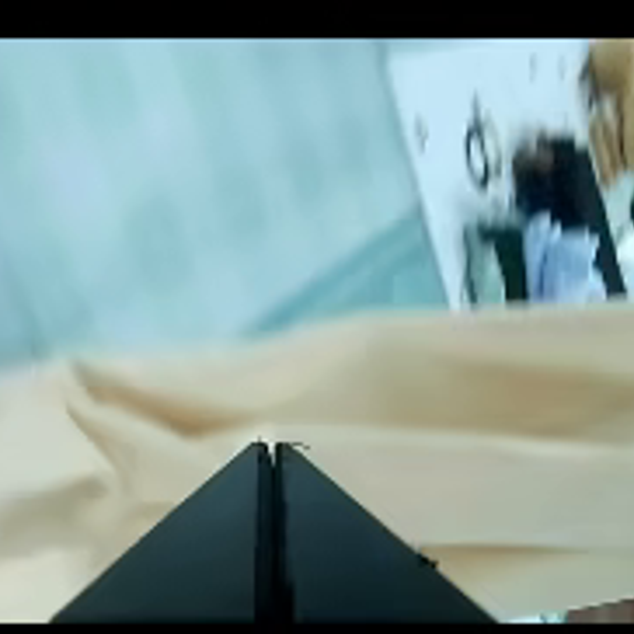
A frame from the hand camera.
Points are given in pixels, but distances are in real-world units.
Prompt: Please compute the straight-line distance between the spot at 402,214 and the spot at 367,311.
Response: Best guess: 10.8 cm.

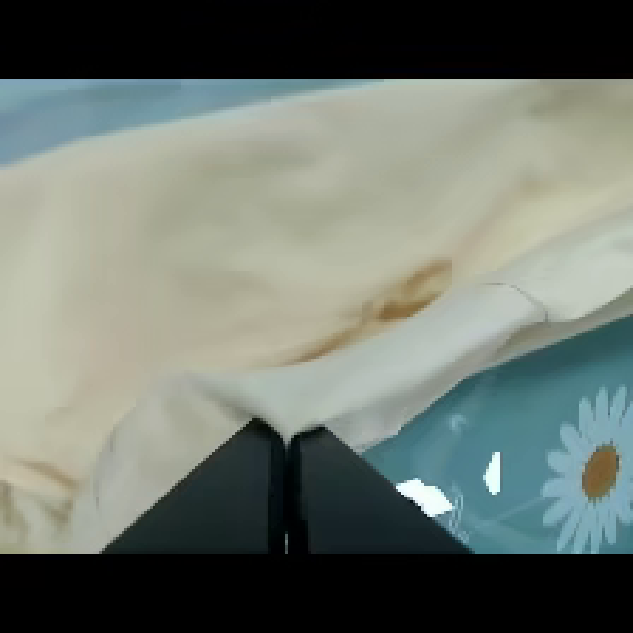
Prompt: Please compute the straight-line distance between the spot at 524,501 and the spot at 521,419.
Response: Best guess: 5.6 cm.

